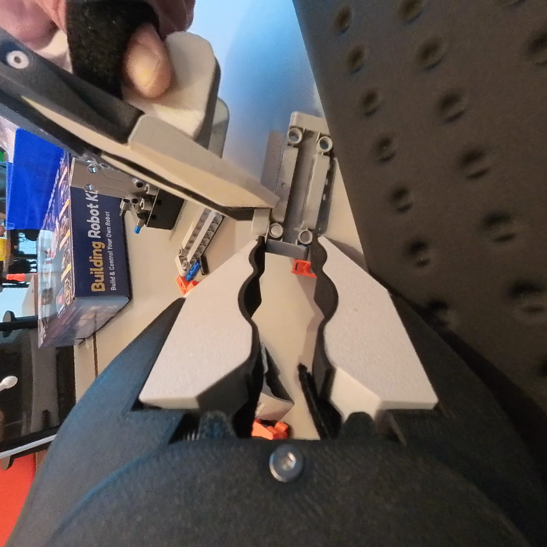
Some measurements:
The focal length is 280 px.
### what is distance of the surface at (4, 240) to the camera
I need it in millimeters.
about 3558 millimeters

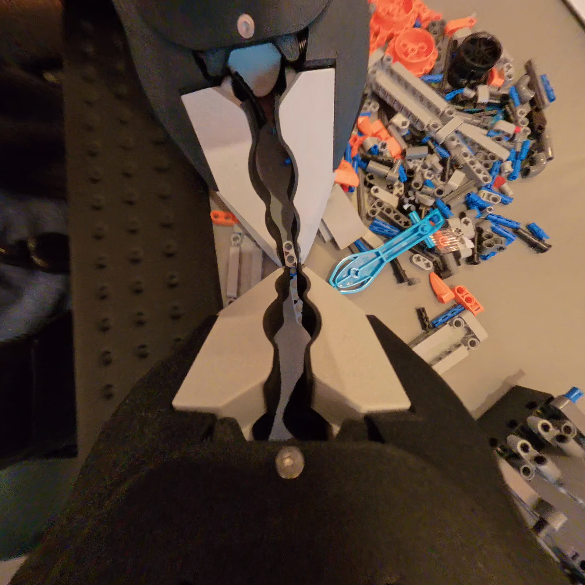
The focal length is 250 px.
### what is distance of the surface at (95, 172) to the camera
I need it in millimeters.
about 178 millimeters

